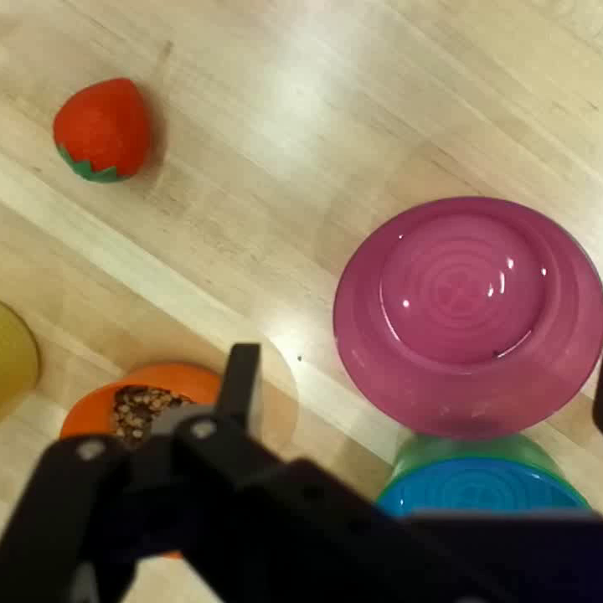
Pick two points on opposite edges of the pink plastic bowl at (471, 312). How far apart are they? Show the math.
Physical span ≈ 11.6 cm
Opposite edges: (470, 197), (470, 438)
Span in the image = 438 - 197 = 241 px
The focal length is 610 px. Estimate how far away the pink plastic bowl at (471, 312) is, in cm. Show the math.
Depth = focal length · physical span / span in the image = 610 · 11.6 / 241 = 29.4 cm
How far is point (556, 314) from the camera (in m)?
0.303
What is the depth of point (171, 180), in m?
0.328
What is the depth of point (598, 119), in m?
0.278
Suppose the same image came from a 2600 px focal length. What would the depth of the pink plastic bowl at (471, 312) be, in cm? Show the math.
Depth = focal length · physical span / span in the image = 2600 · 11.6 / 241 = 125.1 cm
